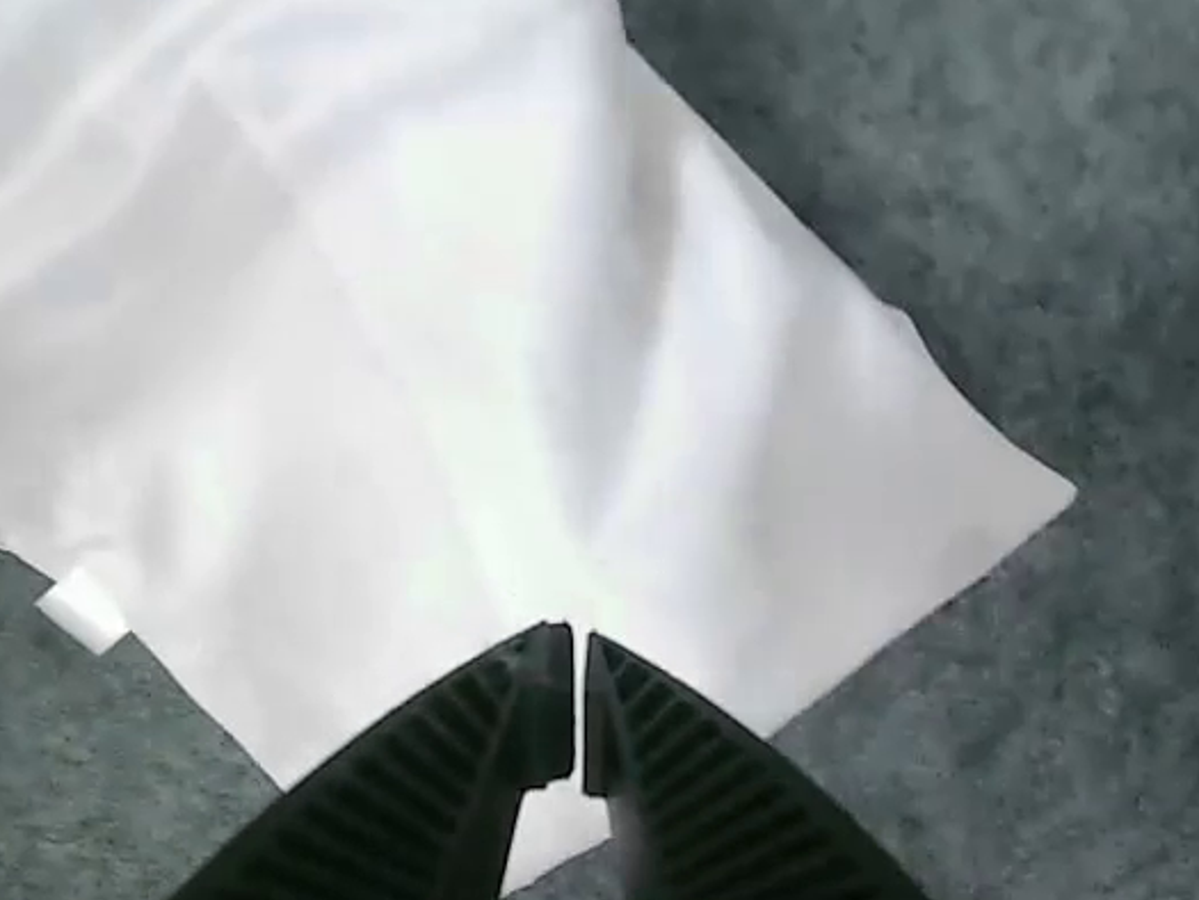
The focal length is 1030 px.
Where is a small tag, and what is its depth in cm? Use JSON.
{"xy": [85, 611], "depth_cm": 20.7}
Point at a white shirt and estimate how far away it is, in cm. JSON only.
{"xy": [423, 327], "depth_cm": 18.5}
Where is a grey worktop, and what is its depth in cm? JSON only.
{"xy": [1140, 213], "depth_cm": 17.8}
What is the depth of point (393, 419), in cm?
19.2
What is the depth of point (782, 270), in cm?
18.1
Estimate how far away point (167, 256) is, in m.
0.179
